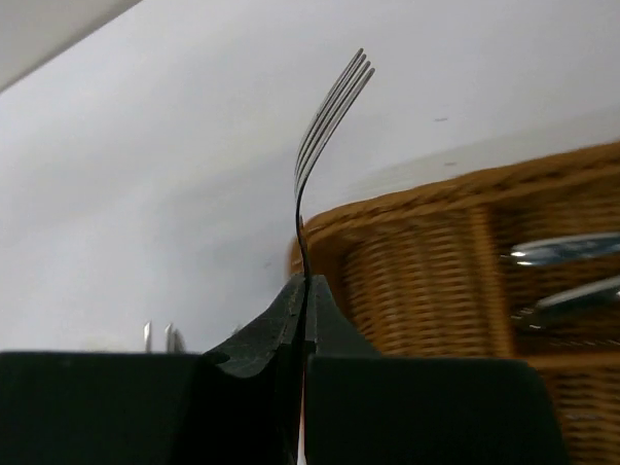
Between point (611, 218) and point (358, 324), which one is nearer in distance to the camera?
point (611, 218)

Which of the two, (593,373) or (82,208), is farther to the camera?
(82,208)

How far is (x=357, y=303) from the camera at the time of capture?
0.985 ft

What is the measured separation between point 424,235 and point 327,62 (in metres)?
0.171

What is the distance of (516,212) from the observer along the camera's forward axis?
0.838 feet

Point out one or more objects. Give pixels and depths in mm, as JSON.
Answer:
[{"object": "silver fork", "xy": [334, 104], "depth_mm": 333}]

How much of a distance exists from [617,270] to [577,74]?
0.414 feet

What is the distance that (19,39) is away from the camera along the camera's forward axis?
0.519 metres

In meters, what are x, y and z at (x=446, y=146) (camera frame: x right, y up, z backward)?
(0.099, 0.062, -0.288)

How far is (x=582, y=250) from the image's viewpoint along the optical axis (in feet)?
0.774

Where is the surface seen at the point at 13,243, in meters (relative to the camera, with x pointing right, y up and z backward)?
(-0.399, -0.015, -0.552)

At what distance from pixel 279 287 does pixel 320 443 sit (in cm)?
32.0

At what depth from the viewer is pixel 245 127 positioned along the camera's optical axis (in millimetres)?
378

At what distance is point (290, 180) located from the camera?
349mm

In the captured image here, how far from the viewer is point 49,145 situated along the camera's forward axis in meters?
0.531

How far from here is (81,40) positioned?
0.528 metres

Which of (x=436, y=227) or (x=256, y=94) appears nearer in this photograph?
(x=436, y=227)

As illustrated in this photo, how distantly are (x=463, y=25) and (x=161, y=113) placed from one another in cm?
30.8
